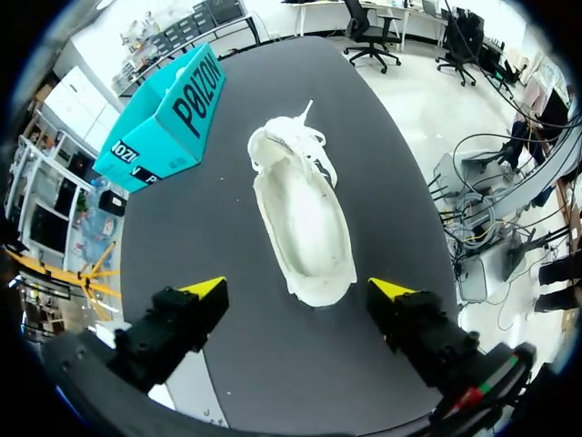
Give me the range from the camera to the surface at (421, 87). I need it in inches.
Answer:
51.5 inches
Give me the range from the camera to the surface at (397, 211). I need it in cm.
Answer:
25.9 centimetres
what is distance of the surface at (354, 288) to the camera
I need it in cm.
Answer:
23.7 centimetres
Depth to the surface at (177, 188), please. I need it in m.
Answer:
0.359 metres
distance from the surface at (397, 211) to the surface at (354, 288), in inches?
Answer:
5.1 inches
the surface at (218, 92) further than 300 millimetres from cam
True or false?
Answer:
True
